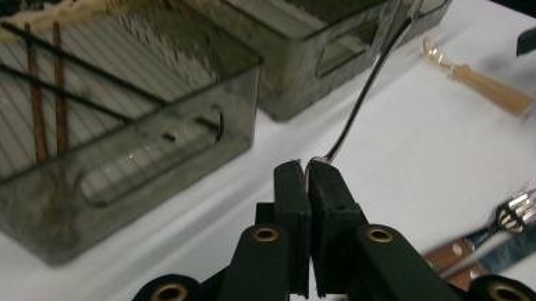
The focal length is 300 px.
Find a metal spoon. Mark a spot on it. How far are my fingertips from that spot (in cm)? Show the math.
Where the fingertips would meet: at (302, 187), depth ~ 11.4 cm
Metal spoon: at (511, 99), depth ~ 30.1 cm
Forward = object depth - fingertip depth = 30.1 - 11.4 = 18.7 cm
Right of the fingertips ~ 22.6 cm
Down from the fingertips ~ -7.5 cm
Distance = sqrt(forward**2 + right**2 + down**2) = sqrt(18.7**2 + 22.6**2 + (-7.5)**2) = 30.3 cm
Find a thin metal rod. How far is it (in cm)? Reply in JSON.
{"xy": [9, 27], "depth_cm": 28.0}
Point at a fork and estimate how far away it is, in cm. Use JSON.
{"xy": [533, 204], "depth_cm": 23.7}
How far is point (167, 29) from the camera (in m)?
0.250
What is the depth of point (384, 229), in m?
0.074
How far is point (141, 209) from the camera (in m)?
0.186
